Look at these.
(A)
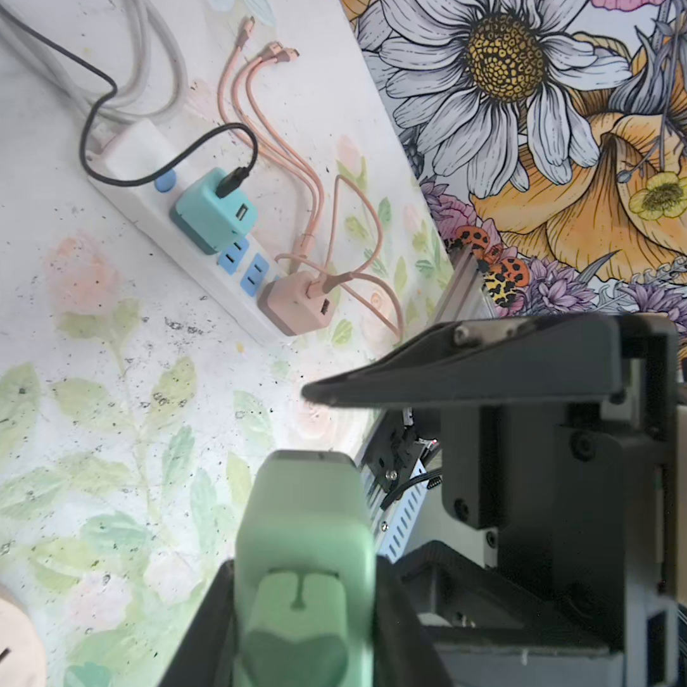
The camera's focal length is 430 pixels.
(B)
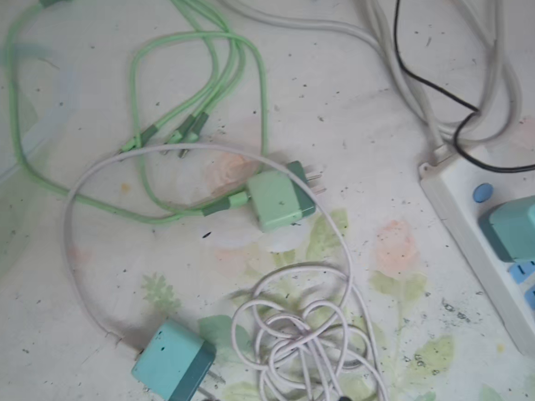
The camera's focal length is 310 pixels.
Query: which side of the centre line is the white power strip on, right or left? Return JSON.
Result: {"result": "right"}
